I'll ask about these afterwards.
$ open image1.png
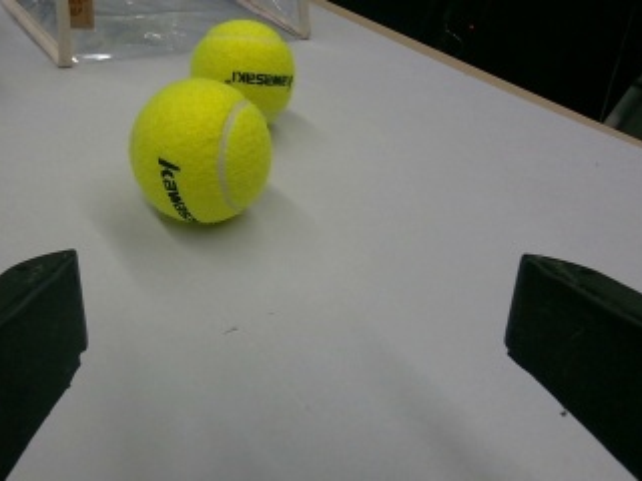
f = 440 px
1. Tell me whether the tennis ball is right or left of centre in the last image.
left
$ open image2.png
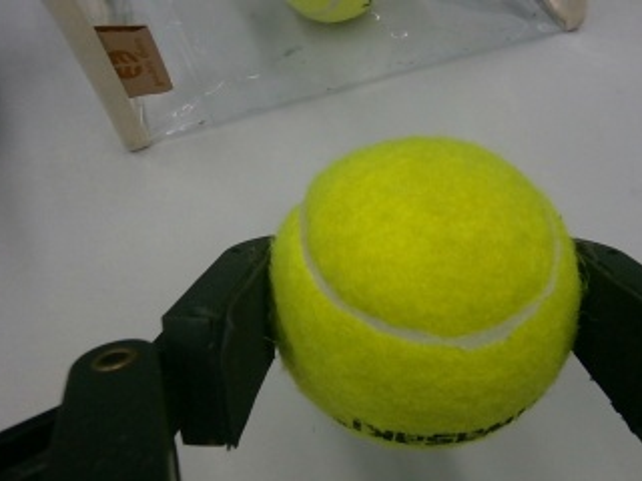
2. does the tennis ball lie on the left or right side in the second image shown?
right
